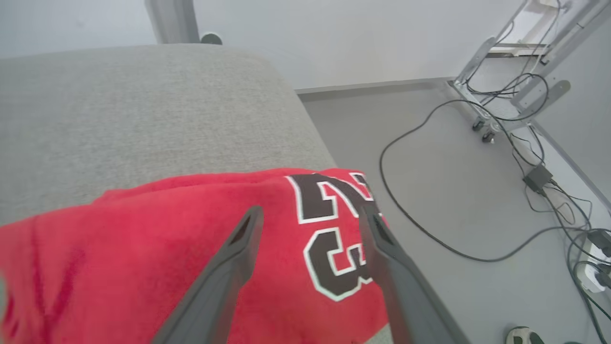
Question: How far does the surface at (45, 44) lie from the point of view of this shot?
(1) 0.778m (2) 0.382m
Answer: (2) 0.382m

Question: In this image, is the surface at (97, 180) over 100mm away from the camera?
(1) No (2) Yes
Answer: (2) Yes

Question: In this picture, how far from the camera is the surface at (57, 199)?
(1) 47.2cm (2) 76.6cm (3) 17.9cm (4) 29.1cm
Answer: (3) 17.9cm

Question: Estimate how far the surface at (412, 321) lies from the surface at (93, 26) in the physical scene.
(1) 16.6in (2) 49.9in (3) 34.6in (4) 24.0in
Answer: (4) 24.0in

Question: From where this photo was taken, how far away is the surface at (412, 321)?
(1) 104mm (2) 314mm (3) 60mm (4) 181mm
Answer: (3) 60mm

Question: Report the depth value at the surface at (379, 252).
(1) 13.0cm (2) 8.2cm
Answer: (2) 8.2cm

